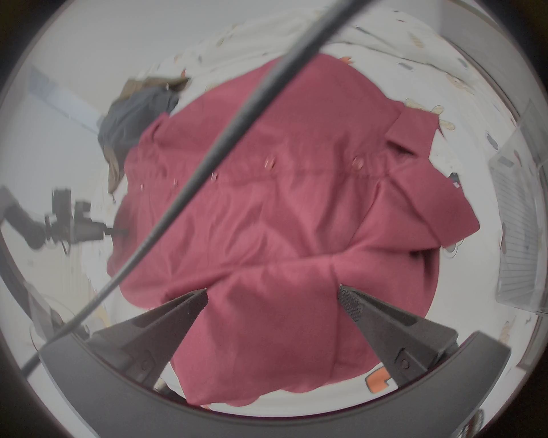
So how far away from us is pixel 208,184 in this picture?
It's roughly 0.180 m from the lens.
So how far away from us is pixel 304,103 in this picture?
It's roughly 0.119 m from the lens.
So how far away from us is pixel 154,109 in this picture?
It's roughly 0.293 m from the lens.
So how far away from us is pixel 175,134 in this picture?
It's roughly 0.216 m from the lens.
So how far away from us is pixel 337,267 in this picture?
It's roughly 0.112 m from the lens.
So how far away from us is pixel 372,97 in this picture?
It's roughly 0.109 m from the lens.
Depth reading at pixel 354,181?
I'd estimate 0.120 m.
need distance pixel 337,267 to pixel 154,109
About 0.571 m, straight-line.
